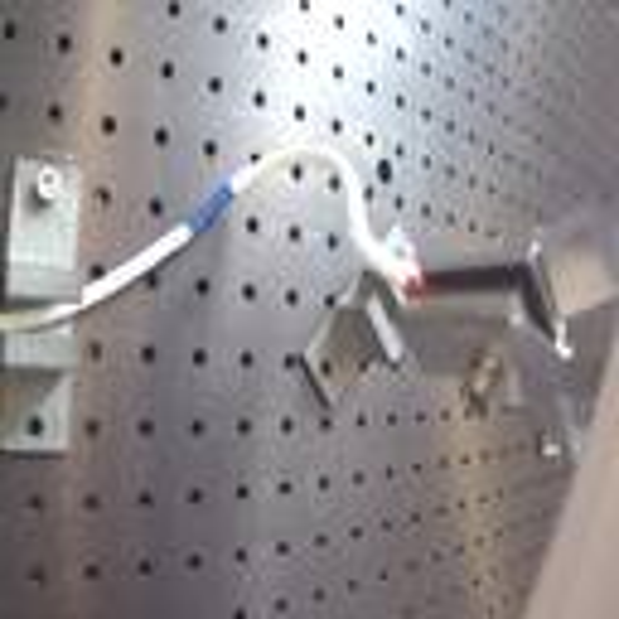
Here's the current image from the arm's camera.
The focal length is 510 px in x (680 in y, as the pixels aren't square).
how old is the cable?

Can't tell that from the photo.

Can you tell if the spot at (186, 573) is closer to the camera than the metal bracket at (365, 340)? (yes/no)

yes

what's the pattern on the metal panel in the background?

It has a regular grid of small round dark holes.

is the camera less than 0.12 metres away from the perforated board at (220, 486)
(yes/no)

no

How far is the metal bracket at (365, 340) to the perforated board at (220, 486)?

roughly 0.096 metres

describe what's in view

A white cable with a blue band runs from a grey metal holder on the left to a gripper-like metal part on the right, in front of a perforated metal board.

